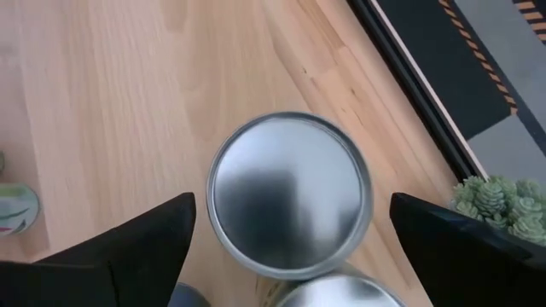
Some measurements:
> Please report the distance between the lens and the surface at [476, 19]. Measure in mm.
Seen from the camera, the surface at [476, 19] lies at a depth of 1360 mm.
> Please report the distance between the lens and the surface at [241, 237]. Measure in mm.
Seen from the camera, the surface at [241, 237] lies at a depth of 111 mm.
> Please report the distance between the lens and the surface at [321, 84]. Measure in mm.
Seen from the camera, the surface at [321, 84] lies at a depth of 380 mm.
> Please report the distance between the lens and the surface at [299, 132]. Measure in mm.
Seen from the camera, the surface at [299, 132] lies at a depth of 121 mm.
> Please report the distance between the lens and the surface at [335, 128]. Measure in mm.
Seen from the camera, the surface at [335, 128] lies at a depth of 123 mm.
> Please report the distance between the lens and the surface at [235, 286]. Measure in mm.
Seen from the camera, the surface at [235, 286] lies at a depth of 195 mm.
